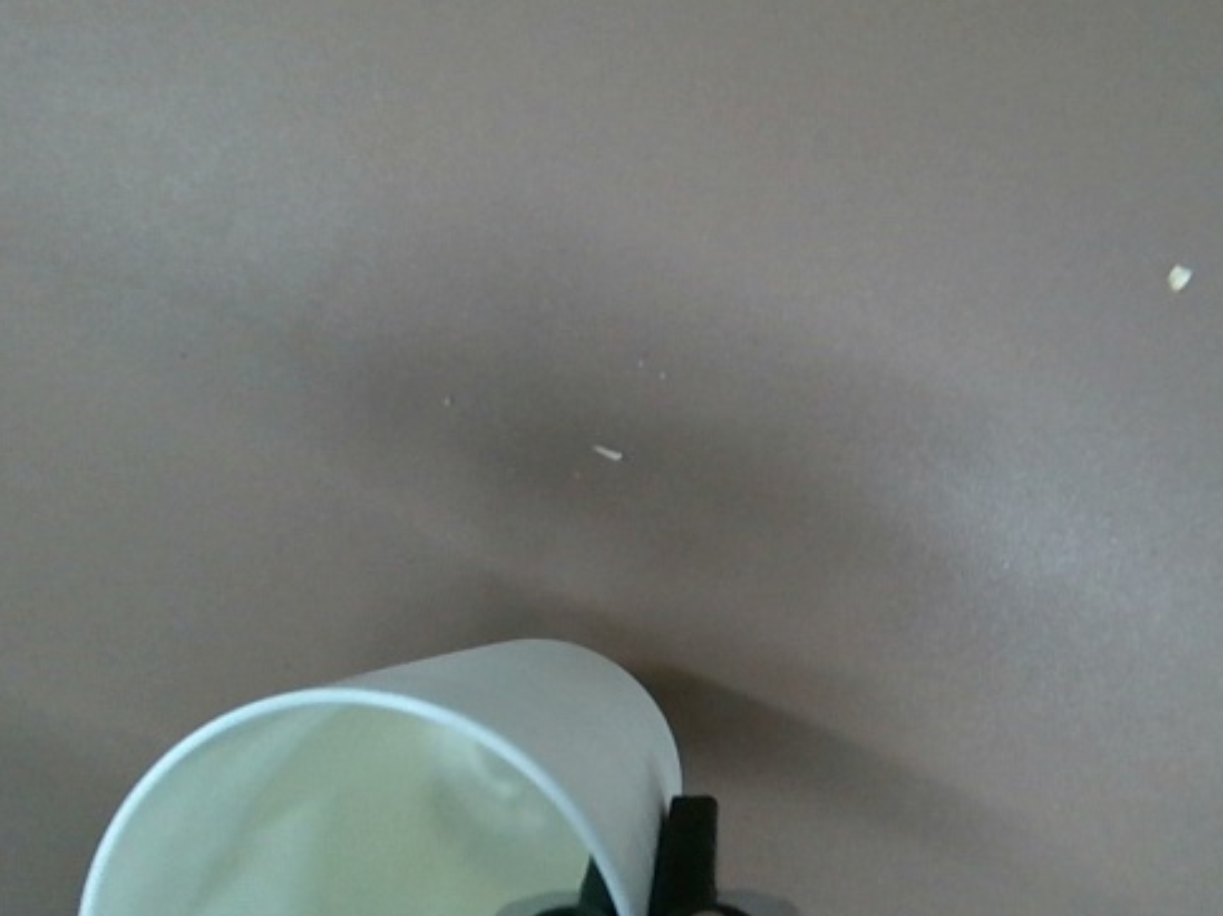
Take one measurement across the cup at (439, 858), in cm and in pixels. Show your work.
True span ≈ 6.9 cm
Opposite edges: (100, 847), (653, 865)
Span in the image = √((653 - 100)² + (865 - 847)²) = 553 px
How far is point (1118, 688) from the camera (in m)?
0.207
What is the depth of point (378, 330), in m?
0.222
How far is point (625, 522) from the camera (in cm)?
21.7
